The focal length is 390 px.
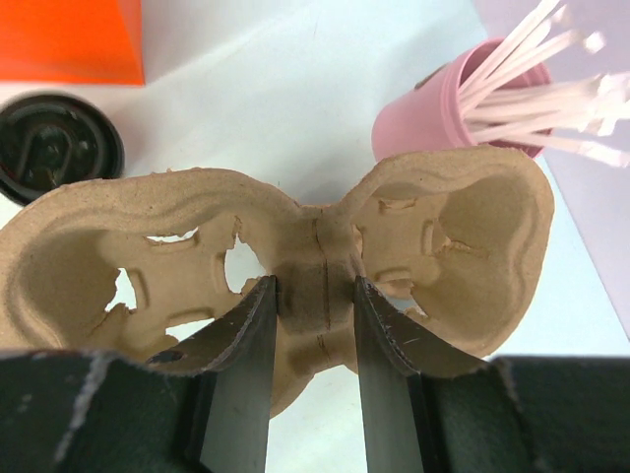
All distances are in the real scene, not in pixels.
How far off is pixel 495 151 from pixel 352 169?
297 millimetres

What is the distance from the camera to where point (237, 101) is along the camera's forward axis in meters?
0.401

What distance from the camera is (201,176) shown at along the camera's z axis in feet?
0.406

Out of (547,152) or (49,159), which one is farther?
(547,152)

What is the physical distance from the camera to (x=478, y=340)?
0.587 ft

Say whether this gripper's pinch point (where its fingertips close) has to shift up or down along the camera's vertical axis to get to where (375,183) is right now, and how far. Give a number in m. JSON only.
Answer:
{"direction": "up", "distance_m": 0.037}

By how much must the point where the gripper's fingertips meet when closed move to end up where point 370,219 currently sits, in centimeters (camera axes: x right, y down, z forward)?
(2.5, -2.6, 3.4)

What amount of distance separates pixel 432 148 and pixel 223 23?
0.820 ft

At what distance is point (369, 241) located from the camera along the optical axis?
18.9cm

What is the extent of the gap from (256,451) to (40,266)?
0.089 m

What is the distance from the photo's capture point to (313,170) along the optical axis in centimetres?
42.7

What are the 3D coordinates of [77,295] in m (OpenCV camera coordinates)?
(-0.089, 0.021, 0.140)

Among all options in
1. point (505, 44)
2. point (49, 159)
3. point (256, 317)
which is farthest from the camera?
point (505, 44)

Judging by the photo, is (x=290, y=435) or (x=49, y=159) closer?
(x=49, y=159)

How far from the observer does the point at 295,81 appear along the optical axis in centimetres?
41.9

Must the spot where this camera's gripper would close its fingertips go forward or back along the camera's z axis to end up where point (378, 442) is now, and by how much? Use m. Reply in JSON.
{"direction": "back", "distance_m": 0.056}

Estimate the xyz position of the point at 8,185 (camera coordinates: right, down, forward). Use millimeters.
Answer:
(-213, -37, 261)

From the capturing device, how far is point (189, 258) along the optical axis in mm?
162

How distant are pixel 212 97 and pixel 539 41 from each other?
30.1 centimetres

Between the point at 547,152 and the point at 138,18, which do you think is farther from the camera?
the point at 547,152

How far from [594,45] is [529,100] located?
0.067m

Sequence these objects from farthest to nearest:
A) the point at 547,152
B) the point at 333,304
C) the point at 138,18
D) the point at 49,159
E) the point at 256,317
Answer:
the point at 547,152 > the point at 138,18 > the point at 49,159 > the point at 333,304 > the point at 256,317

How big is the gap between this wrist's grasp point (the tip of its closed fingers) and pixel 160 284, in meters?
0.067

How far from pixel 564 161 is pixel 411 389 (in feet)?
1.819

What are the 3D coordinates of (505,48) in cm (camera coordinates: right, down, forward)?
(15.5, -15.9, 31.8)

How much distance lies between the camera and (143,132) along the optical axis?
0.375m

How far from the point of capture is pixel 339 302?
14.8cm
